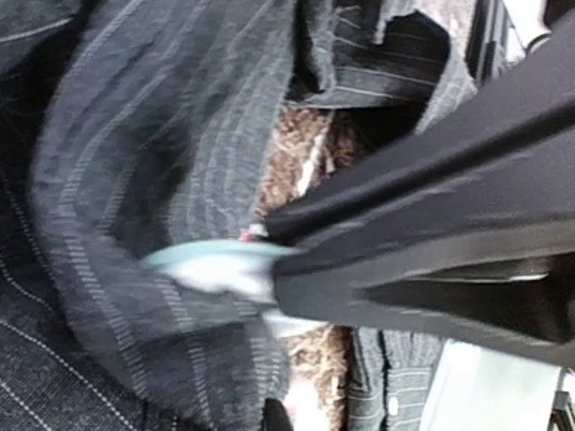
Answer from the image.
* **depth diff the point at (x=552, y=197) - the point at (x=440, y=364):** -11.9 in.
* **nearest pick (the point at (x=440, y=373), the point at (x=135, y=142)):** The point at (x=135, y=142).
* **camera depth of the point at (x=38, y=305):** 3.7 in.
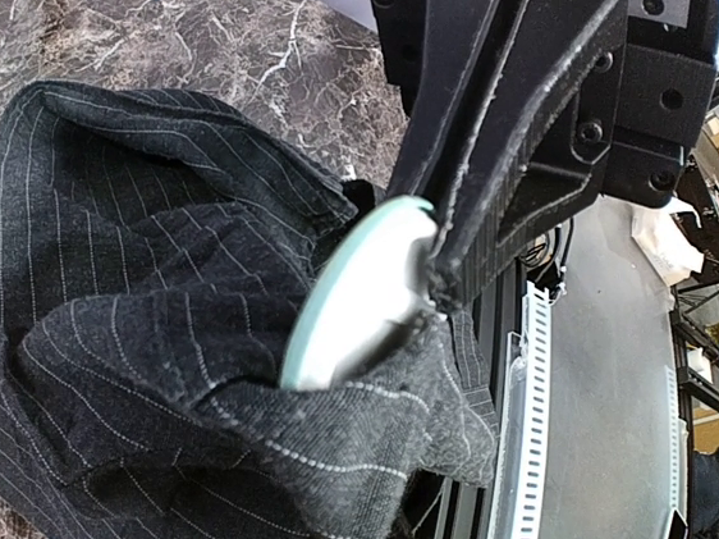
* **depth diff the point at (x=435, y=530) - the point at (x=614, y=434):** -6.3 in.
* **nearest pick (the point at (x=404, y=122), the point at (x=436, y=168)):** The point at (x=436, y=168).
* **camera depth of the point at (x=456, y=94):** 2.9 in.
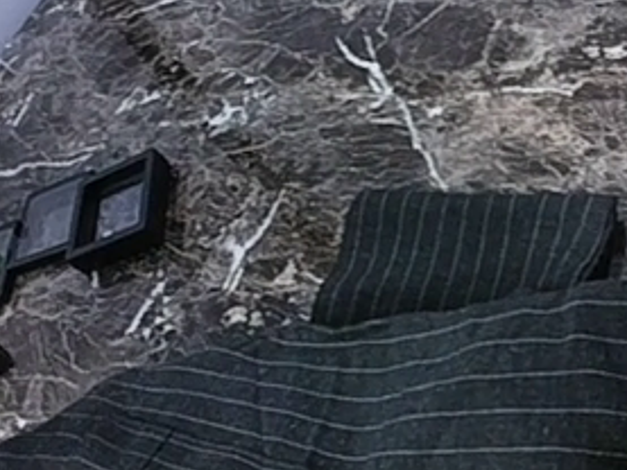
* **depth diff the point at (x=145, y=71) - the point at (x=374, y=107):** 5.9 in.
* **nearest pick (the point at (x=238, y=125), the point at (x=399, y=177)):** The point at (x=399, y=177).
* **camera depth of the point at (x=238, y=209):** 18.5 in.
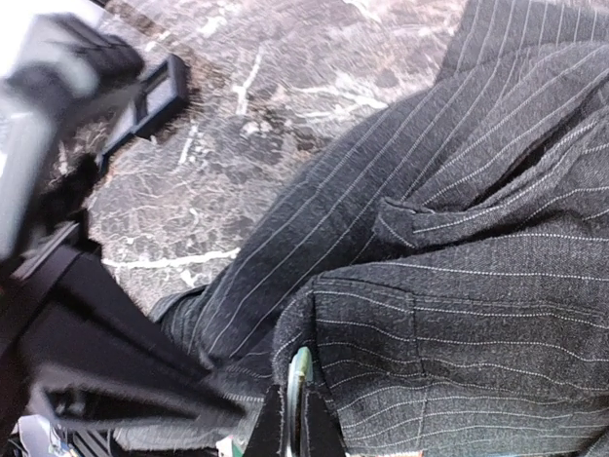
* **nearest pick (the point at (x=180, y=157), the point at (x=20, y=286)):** The point at (x=20, y=286).
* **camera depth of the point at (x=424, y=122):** 6.5 in.
